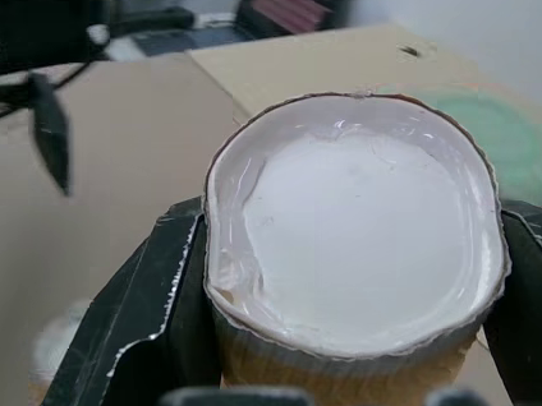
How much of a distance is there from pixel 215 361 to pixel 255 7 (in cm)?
107.5

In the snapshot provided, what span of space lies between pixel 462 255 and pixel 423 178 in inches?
0.69

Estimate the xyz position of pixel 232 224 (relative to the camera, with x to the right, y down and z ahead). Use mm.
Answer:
(-6, 3, 81)

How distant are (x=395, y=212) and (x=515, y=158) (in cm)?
47.1

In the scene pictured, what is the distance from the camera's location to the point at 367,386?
0.229 feet

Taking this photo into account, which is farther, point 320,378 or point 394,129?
point 394,129

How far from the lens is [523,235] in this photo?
0.247ft

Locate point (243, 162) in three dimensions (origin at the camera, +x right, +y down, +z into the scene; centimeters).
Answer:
(-0.5, -0.7, 9.0)

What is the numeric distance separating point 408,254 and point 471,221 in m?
0.012

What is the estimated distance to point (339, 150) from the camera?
93mm

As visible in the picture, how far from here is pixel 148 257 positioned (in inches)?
2.90

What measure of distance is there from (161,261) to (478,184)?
52 millimetres

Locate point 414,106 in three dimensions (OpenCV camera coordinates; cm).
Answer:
(2.7, -1.8, 9.2)

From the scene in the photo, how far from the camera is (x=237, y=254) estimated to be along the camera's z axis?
0.252 feet

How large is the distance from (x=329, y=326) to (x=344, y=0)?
0.937m

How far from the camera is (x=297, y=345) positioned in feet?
0.220

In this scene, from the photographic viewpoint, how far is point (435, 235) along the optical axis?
0.078 meters

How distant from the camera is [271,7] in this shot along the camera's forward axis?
1015 mm

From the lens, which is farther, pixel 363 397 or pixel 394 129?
pixel 394 129

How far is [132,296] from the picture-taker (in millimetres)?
66
